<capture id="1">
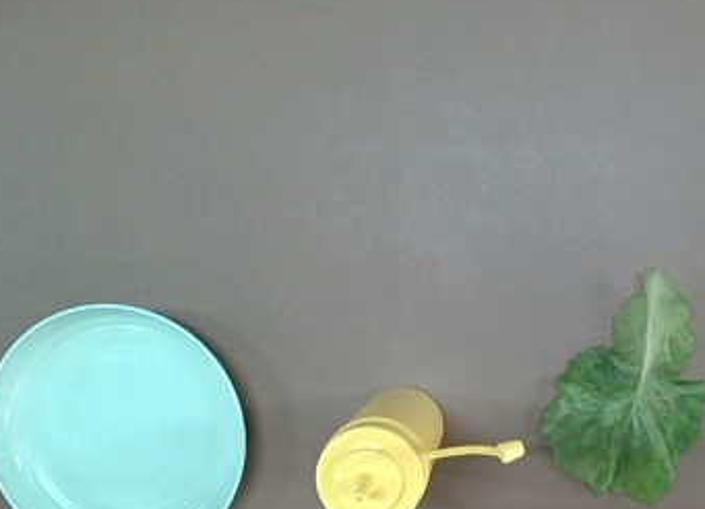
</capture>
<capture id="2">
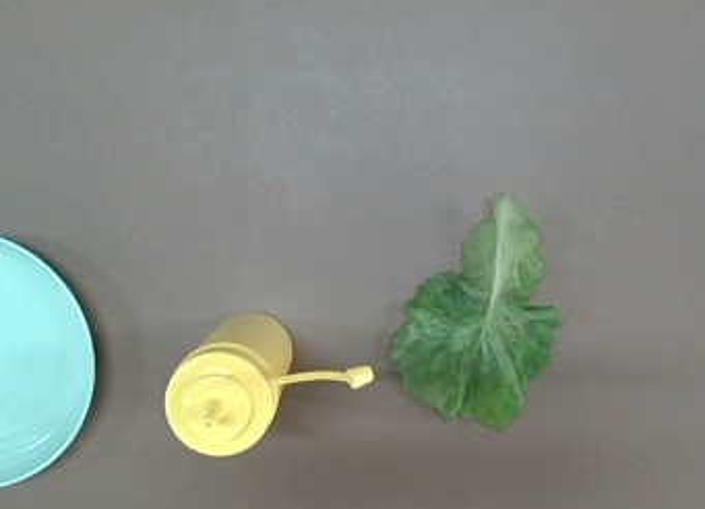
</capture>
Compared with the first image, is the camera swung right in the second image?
Yes
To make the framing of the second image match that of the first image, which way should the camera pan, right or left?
Left
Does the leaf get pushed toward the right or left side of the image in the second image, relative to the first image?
Left
